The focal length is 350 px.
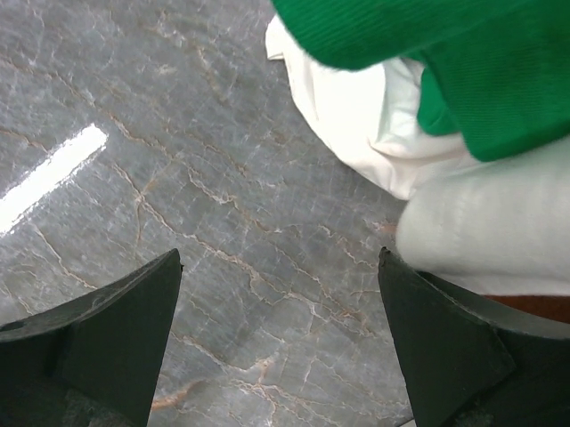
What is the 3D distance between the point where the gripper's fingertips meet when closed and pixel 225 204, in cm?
14.4

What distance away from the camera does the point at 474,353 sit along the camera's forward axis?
0.077m

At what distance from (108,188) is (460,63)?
0.248 meters

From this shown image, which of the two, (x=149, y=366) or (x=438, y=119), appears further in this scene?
(x=438, y=119)

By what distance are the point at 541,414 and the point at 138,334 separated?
101mm

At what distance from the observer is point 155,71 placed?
273 millimetres

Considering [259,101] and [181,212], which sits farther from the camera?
[259,101]

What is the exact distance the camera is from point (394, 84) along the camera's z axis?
0.313 metres

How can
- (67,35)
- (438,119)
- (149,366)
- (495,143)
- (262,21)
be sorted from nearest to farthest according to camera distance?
(495,143) → (149,366) → (438,119) → (67,35) → (262,21)

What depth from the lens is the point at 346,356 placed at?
0.994 ft

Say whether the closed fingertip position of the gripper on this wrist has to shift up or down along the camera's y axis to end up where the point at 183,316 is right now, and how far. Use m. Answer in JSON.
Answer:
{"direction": "down", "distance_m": 0.058}

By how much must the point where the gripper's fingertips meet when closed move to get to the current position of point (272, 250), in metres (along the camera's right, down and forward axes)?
(-0.007, 0.009, 0.142)

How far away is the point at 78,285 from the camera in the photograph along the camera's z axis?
0.252m

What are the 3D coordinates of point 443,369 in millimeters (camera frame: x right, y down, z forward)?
(42, 41, 91)

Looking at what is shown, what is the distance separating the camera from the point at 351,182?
0.311m

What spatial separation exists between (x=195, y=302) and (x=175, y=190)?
0.089m

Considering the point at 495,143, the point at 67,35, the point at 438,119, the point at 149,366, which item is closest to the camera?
the point at 495,143

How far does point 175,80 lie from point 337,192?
6.39 inches

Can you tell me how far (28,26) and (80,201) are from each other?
0.435 feet

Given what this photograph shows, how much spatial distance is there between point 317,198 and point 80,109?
7.77 inches

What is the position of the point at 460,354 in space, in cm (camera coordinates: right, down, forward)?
(4.2, 3.3, 8.2)

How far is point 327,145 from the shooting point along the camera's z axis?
1.002 ft

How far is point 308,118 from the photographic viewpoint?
298mm

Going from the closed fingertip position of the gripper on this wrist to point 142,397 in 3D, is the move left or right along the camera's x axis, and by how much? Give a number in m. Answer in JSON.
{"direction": "left", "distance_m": 0.043}

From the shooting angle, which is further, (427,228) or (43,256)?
(43,256)

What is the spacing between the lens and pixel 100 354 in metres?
0.085

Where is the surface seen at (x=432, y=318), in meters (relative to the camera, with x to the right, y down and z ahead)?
(0.042, 0.029, 0.097)
